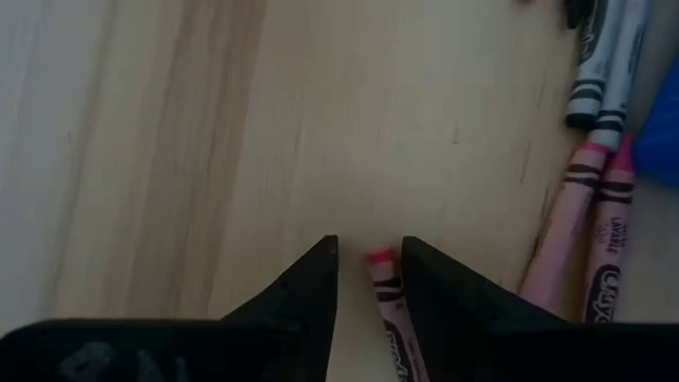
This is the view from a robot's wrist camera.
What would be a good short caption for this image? Gripper reaching for a crayon on a wooden surface
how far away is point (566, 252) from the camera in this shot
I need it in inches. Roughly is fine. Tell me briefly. 4 inches, roughly.
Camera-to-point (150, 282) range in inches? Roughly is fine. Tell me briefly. Looks like 4 inches.
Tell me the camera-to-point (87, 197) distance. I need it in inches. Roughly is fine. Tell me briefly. 4 inches from the camera.
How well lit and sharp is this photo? Dim and slightly blurry
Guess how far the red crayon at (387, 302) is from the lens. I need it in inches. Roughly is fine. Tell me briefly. About 4 inches from the camera.
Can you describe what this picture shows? A dark two-fingered gripper is positioned around a crayon on a light wooden surface, with more crayons and part of a blue object off to the right.
